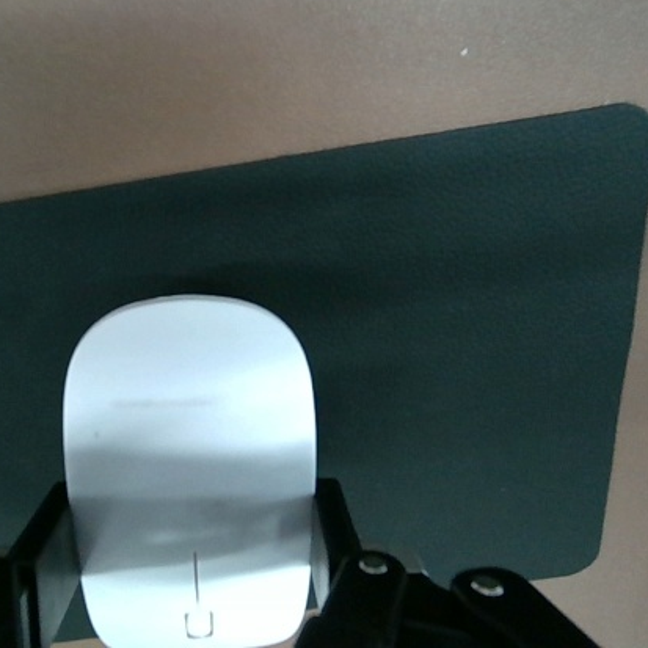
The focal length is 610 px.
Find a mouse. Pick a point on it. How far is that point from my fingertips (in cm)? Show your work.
Where the fingertips would meet: at (197, 508), depth ≈ 16.4 cm
Mouse: at (192, 468), depth ≈ 14.7 cm
Ahead = object depth - fingertip depth = 14.7 - 16.4 = -1.7 cm
Right of the fingertips ≈ 0.0 cm
Down from the fingertips ≈ -1.6 cm
Straight-line distance = √(ahead² + right² + down²) = √((-1.7)² + 0.0² + (-1.6)²) = 2.3 cm
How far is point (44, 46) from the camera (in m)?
0.134
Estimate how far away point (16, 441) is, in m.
0.180
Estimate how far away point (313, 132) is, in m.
0.144
